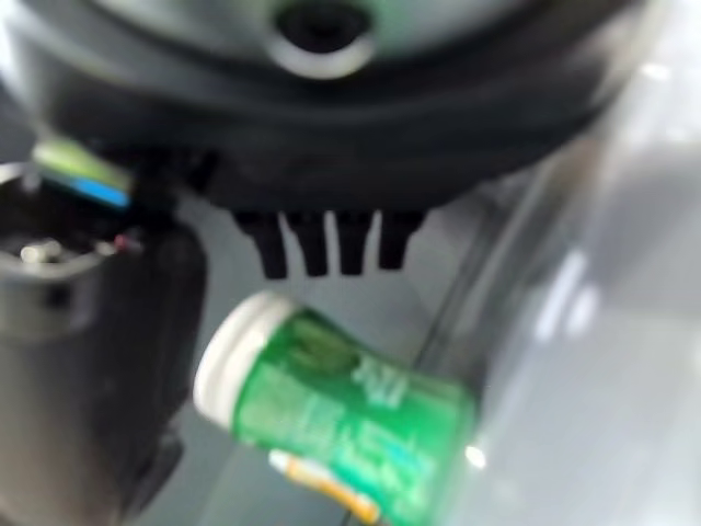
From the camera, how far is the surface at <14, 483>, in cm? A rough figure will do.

Roughly 6 centimeters.

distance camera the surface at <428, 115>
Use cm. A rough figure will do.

5 centimeters or so.

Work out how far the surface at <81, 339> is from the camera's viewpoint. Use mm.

I'd estimate 54 millimeters.

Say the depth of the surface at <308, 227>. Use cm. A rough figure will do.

10 centimeters.

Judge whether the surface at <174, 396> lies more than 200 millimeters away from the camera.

no

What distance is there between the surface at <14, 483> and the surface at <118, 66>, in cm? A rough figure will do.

About 8 centimeters.

